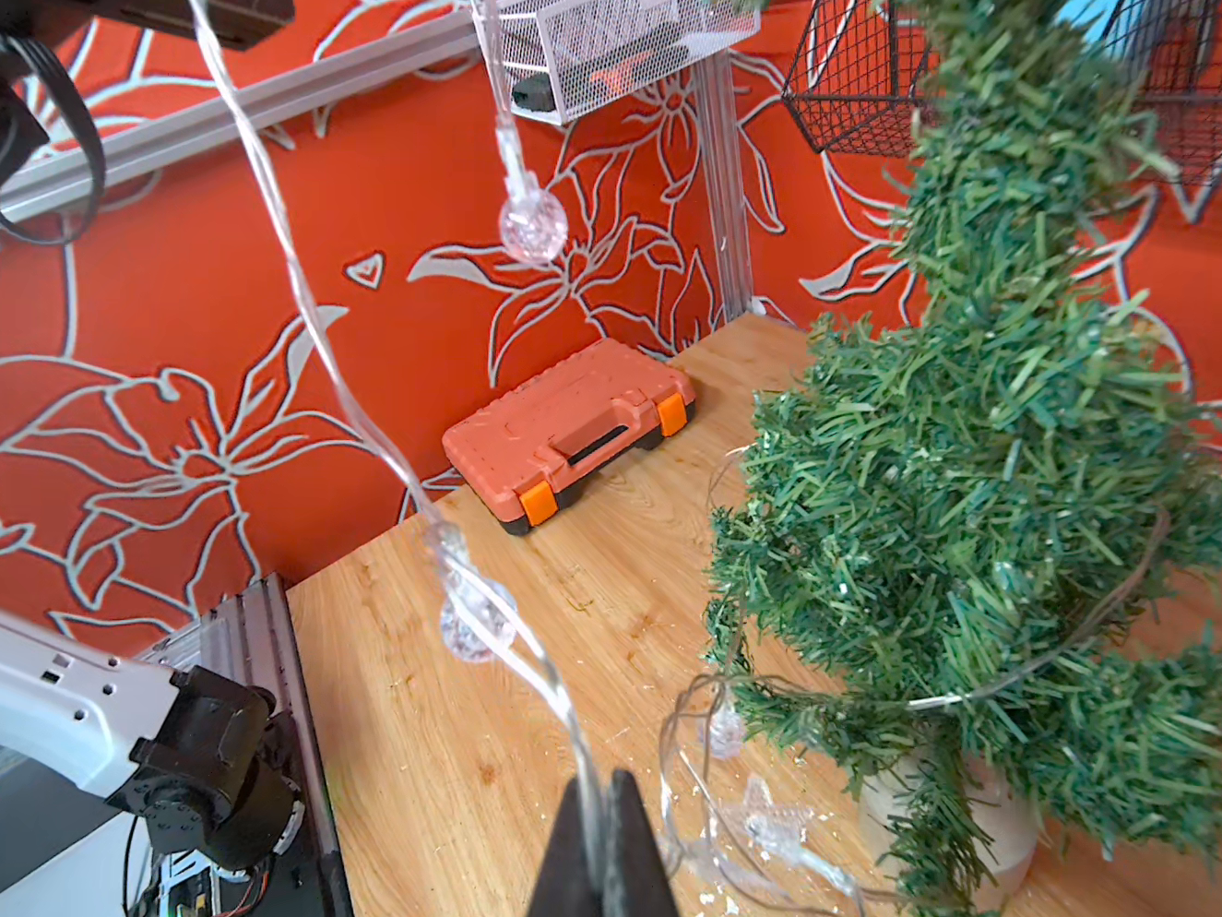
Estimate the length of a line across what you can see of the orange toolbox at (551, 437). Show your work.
Physical size ≈ 26.8 cm
Opposite edges: (474, 490), (662, 362)
Size in the image = √((662 - 474)² + (490 - 362)²) = 227 px
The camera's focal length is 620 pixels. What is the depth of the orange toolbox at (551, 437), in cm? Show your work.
Distance from the camera = focal length · physical size / size in the image = 620 · 26.8 / 227 = 73.2 cm
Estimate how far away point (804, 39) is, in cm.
66.3
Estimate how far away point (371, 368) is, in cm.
71.7
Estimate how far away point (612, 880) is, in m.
0.073
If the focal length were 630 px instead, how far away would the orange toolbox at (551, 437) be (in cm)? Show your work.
Distance from the camera = focal length · physical size / size in the image = 630 · 26.8 / 227 = 74.4 cm
